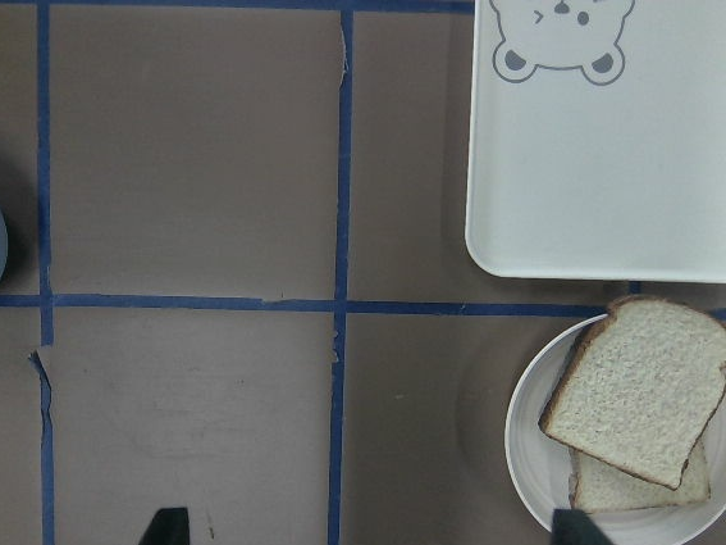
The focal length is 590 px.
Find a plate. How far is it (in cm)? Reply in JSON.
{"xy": [537, 458], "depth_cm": 49.1}
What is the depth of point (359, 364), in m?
0.489
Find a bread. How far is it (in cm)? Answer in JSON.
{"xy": [637, 396], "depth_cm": 45.4}
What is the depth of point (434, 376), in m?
0.491
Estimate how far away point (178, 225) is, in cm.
48.0
